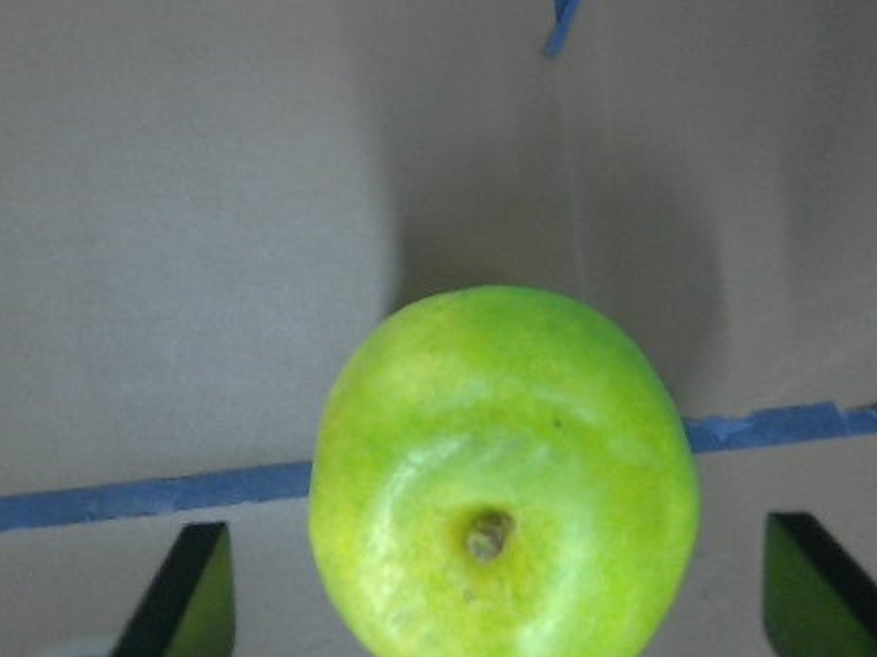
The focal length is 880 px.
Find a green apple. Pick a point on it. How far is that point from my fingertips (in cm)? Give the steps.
Where the fingertips would meet: pixel (491, 537), depth ≈ 16.0 cm
Green apple: pixel (505, 490), depth ≈ 16.0 cm
Ahead = object depth − fingertip depth = 16.0 − 16.0 = 0.0 cm
Right of the fingertips ≈ 0.2 cm
Down from the fingertips ≈ -0.9 cm
Straight-line distance = √(ahead² + right² + down²) = √(0.0² + 0.2² + (-0.9)²) = 0.9 cm
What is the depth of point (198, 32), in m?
0.209
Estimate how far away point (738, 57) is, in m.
0.205
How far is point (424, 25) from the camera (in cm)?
20.7
